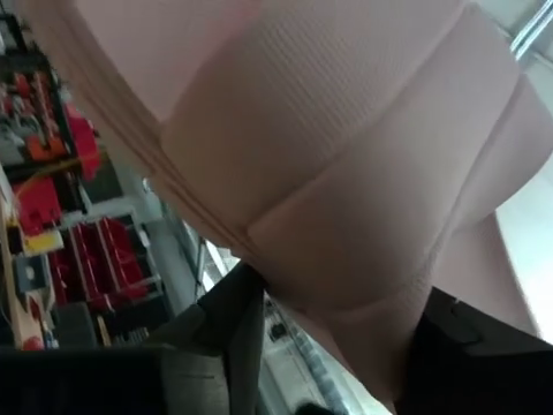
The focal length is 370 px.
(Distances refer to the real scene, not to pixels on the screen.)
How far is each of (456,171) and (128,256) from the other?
19.357ft

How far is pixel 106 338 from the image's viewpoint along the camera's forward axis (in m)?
4.879

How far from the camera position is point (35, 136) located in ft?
8.917

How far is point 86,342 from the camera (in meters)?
2.695

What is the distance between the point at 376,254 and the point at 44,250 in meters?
2.853

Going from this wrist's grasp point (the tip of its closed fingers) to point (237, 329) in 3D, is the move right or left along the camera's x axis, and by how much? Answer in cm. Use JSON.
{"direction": "left", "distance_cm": 1.8}

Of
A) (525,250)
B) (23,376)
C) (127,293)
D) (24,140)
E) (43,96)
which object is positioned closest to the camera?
(23,376)

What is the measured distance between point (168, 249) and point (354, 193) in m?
5.997

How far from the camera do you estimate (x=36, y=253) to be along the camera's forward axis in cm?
230.6

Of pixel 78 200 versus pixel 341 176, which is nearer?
pixel 341 176

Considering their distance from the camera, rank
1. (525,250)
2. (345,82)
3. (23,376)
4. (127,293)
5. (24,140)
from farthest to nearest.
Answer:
(127,293), (24,140), (525,250), (345,82), (23,376)

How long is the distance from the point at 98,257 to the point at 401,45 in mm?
5926

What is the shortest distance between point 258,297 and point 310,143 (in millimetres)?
39

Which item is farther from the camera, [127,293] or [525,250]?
[127,293]

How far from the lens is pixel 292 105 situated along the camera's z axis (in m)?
0.062

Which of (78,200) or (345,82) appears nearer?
(345,82)

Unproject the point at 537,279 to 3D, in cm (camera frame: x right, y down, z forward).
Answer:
(141.9, 39.2, 198.9)

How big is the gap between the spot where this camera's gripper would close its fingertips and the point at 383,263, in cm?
4.2

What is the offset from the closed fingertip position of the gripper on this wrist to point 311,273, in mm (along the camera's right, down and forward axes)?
(-5, -7, -36)

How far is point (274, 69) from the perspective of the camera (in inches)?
2.43

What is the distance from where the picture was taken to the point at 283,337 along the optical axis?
4.846 metres

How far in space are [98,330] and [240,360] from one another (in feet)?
18.297

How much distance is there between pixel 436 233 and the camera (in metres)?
0.070

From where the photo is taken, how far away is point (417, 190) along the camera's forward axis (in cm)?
6.9

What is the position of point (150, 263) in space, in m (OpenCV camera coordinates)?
(-1.875, 0.832, 5.560)

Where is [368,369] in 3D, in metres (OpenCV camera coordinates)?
(0.020, 0.036, 0.082)

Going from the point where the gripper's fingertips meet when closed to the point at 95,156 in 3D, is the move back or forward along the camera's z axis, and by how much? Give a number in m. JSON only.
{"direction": "forward", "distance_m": 2.735}
